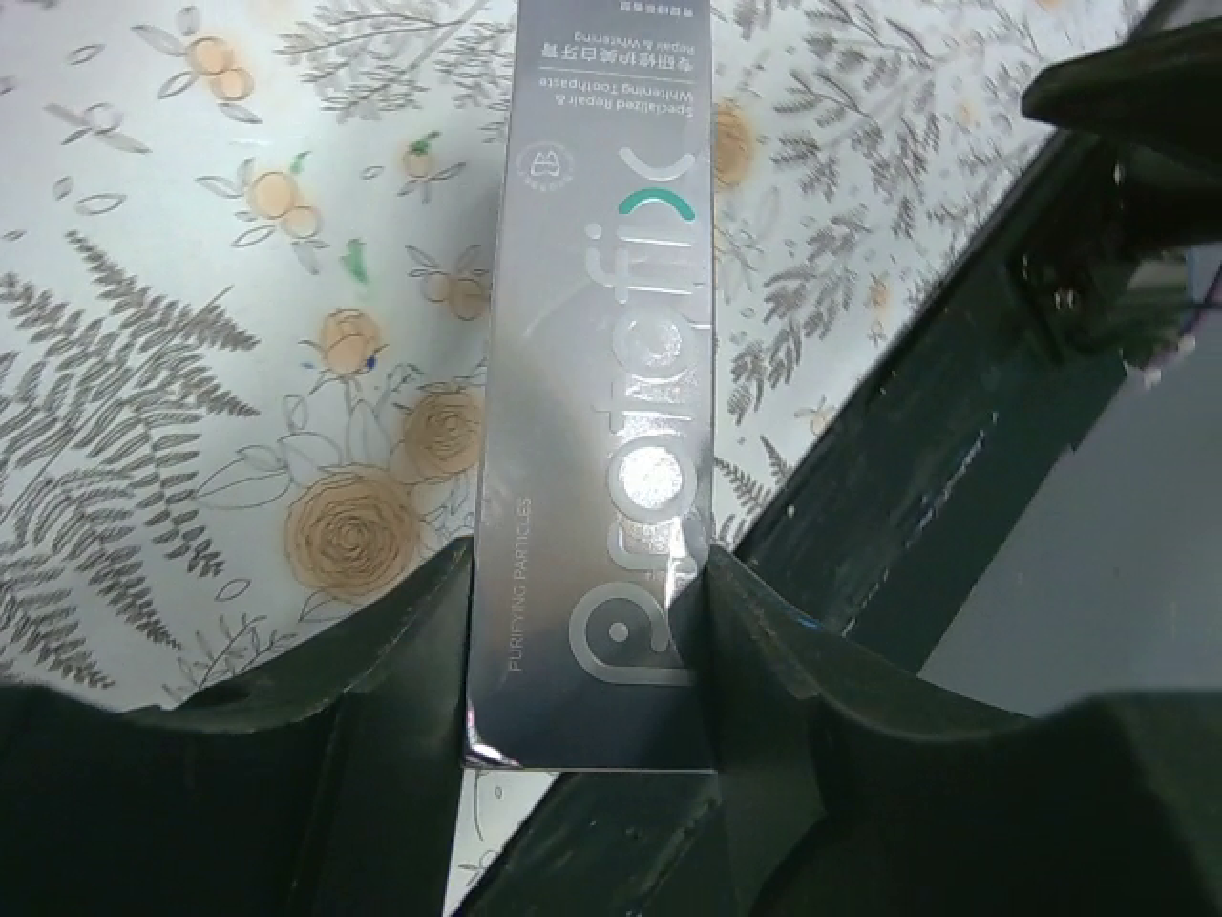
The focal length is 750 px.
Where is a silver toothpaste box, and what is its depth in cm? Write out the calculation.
Location: (596, 486)
Edge pixels: (487, 384), (710, 385)
Span in the image = sqrt((710 - 487)^2 + (385 - 384)^2) = 223 px
Real span: about 4.2 cm
Distance = focal length * real span / span in the image = 750 * 4.2 / 223 = 14.1 cm
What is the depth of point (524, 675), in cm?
12.3
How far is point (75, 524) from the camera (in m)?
0.190
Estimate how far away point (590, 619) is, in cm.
12.6
